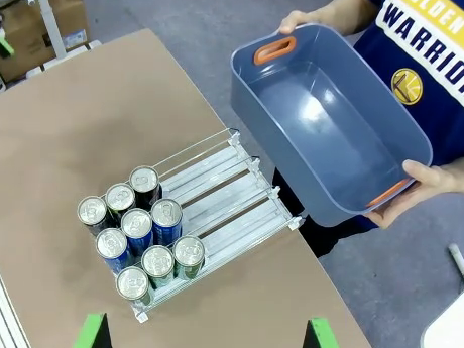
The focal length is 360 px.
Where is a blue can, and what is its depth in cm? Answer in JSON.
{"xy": [113, 247], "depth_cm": 57.1}
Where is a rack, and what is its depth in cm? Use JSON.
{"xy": [232, 207], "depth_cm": 75.2}
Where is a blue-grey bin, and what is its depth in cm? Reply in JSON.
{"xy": [330, 124], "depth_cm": 56.6}
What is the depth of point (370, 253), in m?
1.70
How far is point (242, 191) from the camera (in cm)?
76.5
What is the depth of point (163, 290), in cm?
68.7
